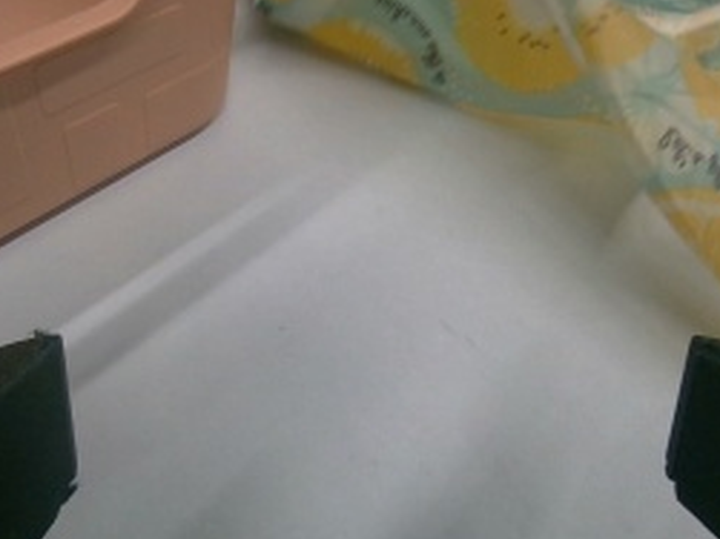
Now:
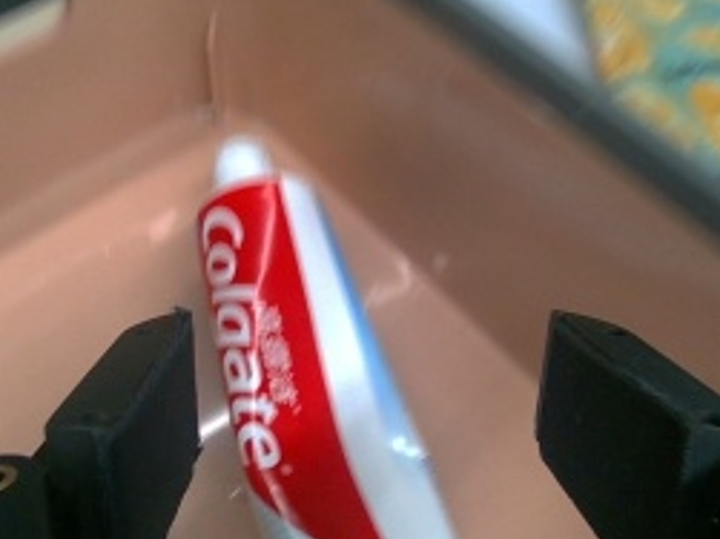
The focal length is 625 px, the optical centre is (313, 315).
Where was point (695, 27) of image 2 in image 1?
out of view
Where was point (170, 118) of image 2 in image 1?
out of view
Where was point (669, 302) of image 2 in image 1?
out of view
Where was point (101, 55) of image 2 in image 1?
out of view
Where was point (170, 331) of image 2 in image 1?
on the gripper
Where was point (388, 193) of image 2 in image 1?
out of view
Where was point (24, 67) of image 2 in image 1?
out of view
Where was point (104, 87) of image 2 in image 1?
out of view
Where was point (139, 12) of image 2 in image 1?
out of view
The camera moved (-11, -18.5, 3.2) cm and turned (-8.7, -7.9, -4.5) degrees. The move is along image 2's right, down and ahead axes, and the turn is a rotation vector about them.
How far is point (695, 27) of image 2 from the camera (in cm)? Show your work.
Match in image 1: out of view, so can't triangulate
Estimated depth ≈ 24.8 cm
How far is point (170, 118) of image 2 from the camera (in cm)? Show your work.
Match in image 1: out of view, so can't triangulate
Estimated depth ≈ 22.5 cm
